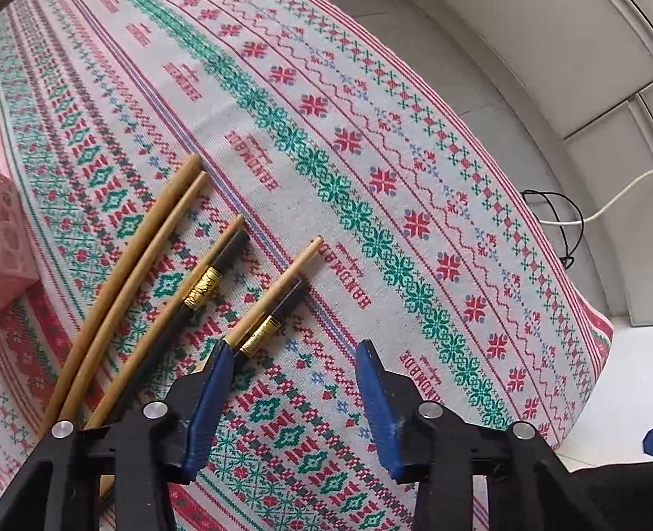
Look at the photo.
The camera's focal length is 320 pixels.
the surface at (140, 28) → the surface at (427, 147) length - 21.6 centimetres.
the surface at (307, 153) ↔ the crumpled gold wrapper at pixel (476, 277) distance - Crumpled gold wrapper not visible.
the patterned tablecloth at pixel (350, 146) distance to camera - 16.8 centimetres.
